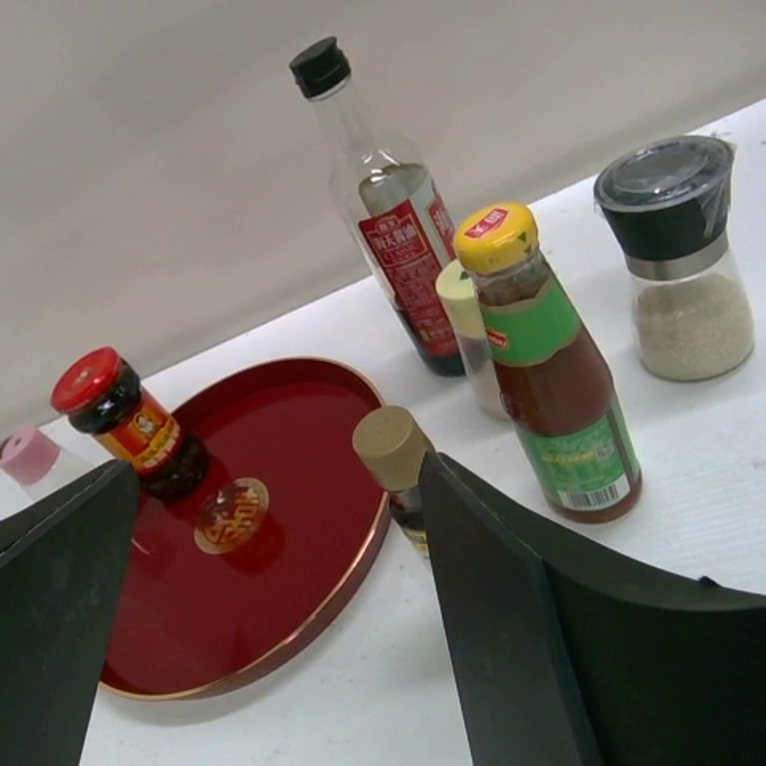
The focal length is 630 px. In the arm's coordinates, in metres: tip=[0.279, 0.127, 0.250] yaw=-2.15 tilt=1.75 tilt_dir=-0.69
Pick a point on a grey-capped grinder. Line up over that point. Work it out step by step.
Grey-capped grinder: pixel (679, 256)
Spot straight below the gripper: below the picture
Error right in the picture ~ 0.154 m
Error up in the picture ~ 0.190 m
Picture right, in the arm's axes = (cos(yaw), sin(yaw)) = (cos(-2.15), sin(-2.15)) = (-0.547, -0.837)
Picture up, in the arm's axes = (-sin(yaw), cos(yaw)) = (0.837, -0.547)
Move = error right * picture right + error up * picture up = 0.154 * (-0.547, -0.837) + 0.190 * (0.837, -0.547) = (0.075, -0.233) m
New position = tip + move = (0.279, 0.127) + (0.075, -0.233) = (0.354, -0.106) m
Length of the move = sqrt(0.075**2 + (-0.233)**2) = 0.245 m
Lined up before moving (within 0.02 m)? 0.245 >= 0.02, so no
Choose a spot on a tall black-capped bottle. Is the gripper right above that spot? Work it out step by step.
Tall black-capped bottle: pixel (383, 192)
Spot straight below the gripper: below the picture
Error right in the picture ~ 0.032 m
Error up in the picture ~ 0.277 m
Picture right, in the arm's axes = (cos(yaw), sin(yaw)) = (cos(-2.15), sin(-2.15)) = (-0.547, -0.837)
Picture up, in the arm's axes = (-sin(yaw), cos(yaw)) = (0.837, -0.547)
Move = error right * picture right + error up * picture up = 0.032 * (-0.547, -0.837) + 0.277 * (0.837, -0.547) = (0.214, -0.178) m
New position = tip + move = (0.279, 0.127) + (0.214, -0.178) = (0.493, -0.051) m
Length of the move = sqrt(0.214**2 + (-0.178)**2) = 0.278 m
Lined up (within 0.02 m)? 0.278 >= 0.02, so no
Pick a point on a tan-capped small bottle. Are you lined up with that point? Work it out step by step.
Tan-capped small bottle: pixel (388, 447)
Spot straight below the gripper: below the picture
Error right in the picture ~ 0.000 m
Error up in the picture ~ 0.080 m
Picture right, in the arm's axes = (cos(yaw), sin(yaw)) = (cos(-2.15), sin(-2.15)) = (-0.547, -0.837)
Picture up, in the arm's axes = (-sin(yaw), cos(yaw)) = (0.837, -0.547)
Move = error right * picture right + error up * picture up = 0.000 * (-0.547, -0.837) + 0.080 * (0.837, -0.547) = (0.067, -0.044) m
New position = tip + move = (0.279, 0.127) + (0.067, -0.044) = (0.346, 0.083) m
Length of the move = sqrt(0.067**2 + (-0.044)**2) = 0.080 m
Lined up (within 0.02 m)? 0.080 >= 0.02, so no
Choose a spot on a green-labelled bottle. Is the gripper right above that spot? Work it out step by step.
Green-labelled bottle: pixel (551, 367)
Spot straight below the gripper: below the picture
Error right in the picture ~ 0.071 m
Error up in the picture ~ 0.118 m
Picture right, in the arm's axes = (cos(yaw), sin(yaw)) = (cos(-2.15), sin(-2.15)) = (-0.547, -0.837)
Picture up, in the arm's axes = (-sin(yaw), cos(yaw)) = (0.837, -0.547)
Move = error right * picture right + error up * picture up = 0.071 * (-0.547, -0.837) + 0.118 * (0.837, -0.547) = (0.060, -0.124) m
New position = tip + move = (0.279, 0.127) + (0.060, -0.124) = (0.339, 0.003) m
Length of the move = sqrt(0.060**2 + (-0.124)**2) = 0.138 m
Lined up (within 0.02 m)? 0.138 >= 0.02, so no
